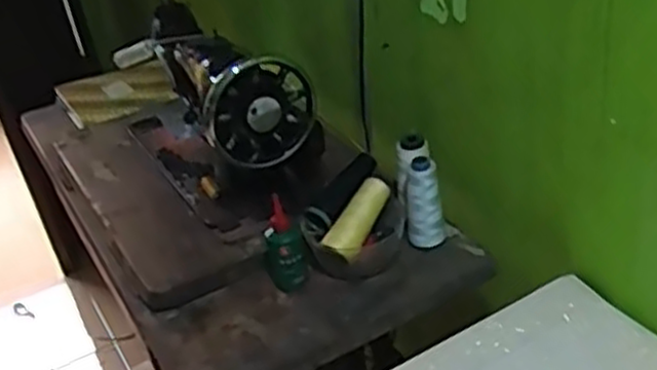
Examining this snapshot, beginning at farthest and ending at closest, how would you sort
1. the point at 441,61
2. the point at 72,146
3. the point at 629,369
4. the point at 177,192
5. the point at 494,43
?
1. the point at 72,146
2. the point at 177,192
3. the point at 441,61
4. the point at 494,43
5. the point at 629,369

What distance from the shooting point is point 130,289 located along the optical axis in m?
0.973

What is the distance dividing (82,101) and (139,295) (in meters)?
0.601

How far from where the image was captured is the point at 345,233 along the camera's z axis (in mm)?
908

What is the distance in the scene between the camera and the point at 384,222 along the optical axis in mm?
947

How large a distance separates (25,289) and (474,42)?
6.159 feet

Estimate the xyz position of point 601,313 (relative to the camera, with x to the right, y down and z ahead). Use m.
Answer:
(0.282, 0.133, 0.797)

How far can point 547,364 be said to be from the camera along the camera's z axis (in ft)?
2.478

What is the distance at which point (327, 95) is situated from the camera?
3.888ft

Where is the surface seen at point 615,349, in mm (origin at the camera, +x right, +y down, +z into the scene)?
(282, 162, 754)

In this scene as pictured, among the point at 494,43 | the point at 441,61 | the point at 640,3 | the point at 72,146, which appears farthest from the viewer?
the point at 72,146

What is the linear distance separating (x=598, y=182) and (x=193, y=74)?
0.542 meters

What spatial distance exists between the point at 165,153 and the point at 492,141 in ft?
1.725

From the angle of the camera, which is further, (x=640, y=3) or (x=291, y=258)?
(x=291, y=258)

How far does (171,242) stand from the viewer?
3.386 ft

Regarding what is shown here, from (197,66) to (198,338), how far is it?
0.362 metres

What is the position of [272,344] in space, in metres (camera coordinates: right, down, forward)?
(-0.060, 0.173, 0.858)

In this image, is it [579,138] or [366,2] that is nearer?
[579,138]

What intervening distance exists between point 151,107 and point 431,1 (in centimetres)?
58.8

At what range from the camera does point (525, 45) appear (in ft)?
2.761

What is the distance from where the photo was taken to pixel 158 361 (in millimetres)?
894

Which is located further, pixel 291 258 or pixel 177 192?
pixel 177 192

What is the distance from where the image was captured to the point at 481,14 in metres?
0.878
